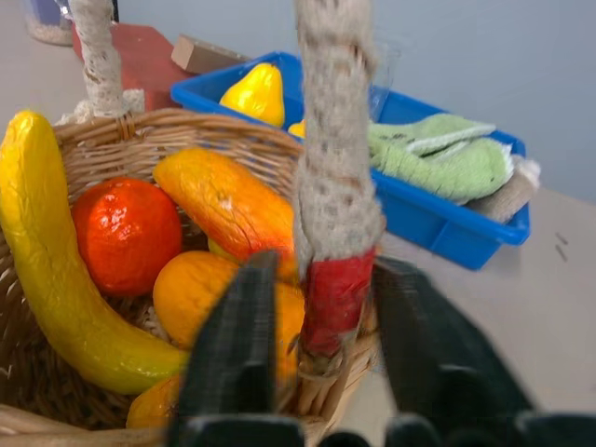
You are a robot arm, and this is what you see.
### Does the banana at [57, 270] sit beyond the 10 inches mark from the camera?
no

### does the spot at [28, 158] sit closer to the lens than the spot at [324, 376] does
no

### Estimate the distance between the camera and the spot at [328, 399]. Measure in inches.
4 inches

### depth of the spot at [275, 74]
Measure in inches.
15 inches

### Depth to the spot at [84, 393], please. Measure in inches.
7 inches

